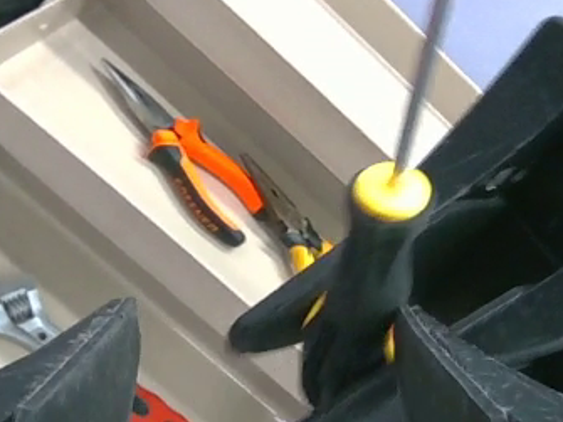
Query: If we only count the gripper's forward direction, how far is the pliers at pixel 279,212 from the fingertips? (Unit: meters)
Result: 0.239 meters
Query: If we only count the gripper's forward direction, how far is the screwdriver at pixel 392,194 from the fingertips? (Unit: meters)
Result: 0.008 meters
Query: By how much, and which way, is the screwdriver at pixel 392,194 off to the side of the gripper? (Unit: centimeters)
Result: Right 2.5 centimeters
